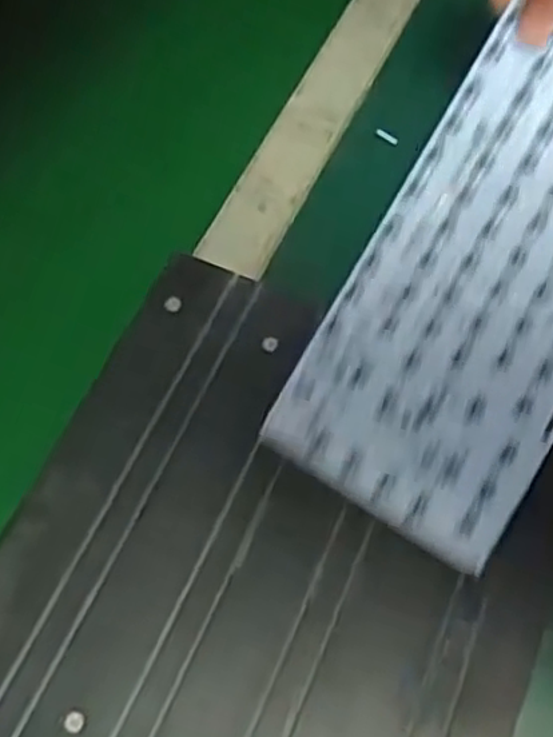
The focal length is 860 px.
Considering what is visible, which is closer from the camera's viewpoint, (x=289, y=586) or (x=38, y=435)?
(x=289, y=586)

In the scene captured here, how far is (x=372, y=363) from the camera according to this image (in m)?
0.43

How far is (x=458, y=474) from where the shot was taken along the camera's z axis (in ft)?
1.36

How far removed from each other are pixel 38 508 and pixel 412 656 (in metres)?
0.19

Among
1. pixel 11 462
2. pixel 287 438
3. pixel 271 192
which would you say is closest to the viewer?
pixel 287 438

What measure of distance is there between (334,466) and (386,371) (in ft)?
0.17

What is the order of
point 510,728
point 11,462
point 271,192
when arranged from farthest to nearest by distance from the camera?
point 11,462
point 271,192
point 510,728

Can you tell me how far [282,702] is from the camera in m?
0.41

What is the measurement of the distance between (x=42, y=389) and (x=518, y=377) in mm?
484

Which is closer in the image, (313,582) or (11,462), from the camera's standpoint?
(313,582)

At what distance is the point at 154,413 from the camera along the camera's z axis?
18.03 inches

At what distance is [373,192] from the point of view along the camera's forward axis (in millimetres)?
514

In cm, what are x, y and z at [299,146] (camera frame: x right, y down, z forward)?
(1.4, -13.8, 52.5)

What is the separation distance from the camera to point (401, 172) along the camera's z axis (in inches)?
20.46

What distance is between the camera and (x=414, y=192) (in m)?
0.42

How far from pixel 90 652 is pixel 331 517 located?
4.72 inches

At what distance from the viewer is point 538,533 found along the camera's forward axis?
0.41 m

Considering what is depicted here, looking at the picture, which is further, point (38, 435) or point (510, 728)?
point (38, 435)

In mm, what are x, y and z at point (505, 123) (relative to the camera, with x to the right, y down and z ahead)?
(113, -121, 406)

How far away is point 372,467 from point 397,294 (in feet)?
0.28

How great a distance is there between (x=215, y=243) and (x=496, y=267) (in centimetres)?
16.6

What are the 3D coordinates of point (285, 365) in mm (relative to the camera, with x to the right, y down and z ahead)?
(6, -3, 467)

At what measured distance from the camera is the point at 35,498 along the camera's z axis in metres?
0.45
